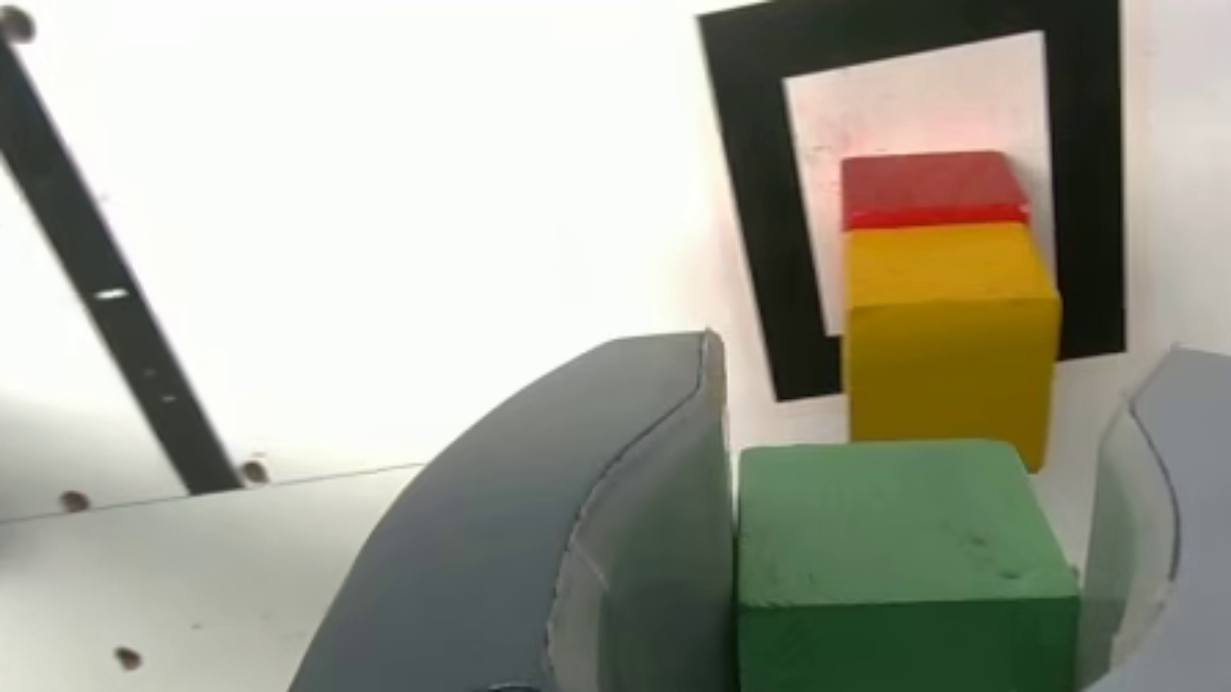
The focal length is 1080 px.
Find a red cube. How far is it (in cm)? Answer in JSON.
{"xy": [929, 188], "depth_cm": 24.8}
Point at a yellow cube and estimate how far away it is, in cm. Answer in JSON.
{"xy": [954, 329], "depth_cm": 20.6}
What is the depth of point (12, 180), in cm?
28.7
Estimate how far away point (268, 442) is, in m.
0.33
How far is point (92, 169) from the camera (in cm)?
28.5
